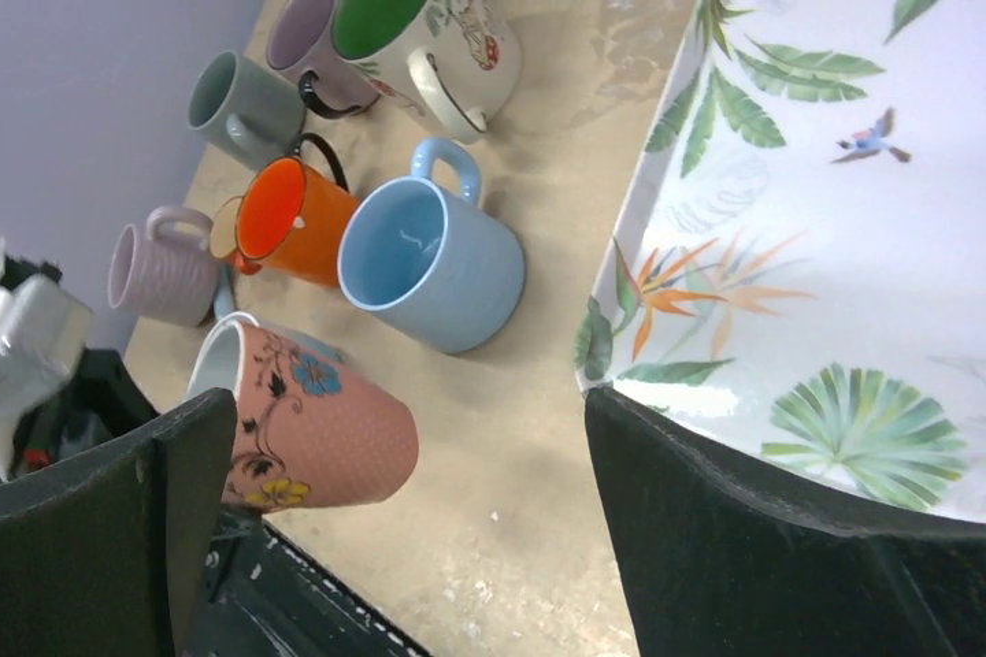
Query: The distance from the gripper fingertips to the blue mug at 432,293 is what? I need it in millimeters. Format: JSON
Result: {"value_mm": 210}
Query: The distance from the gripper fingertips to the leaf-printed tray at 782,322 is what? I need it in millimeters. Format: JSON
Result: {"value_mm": 237}
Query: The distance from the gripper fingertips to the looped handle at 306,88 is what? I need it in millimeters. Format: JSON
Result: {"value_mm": 431}
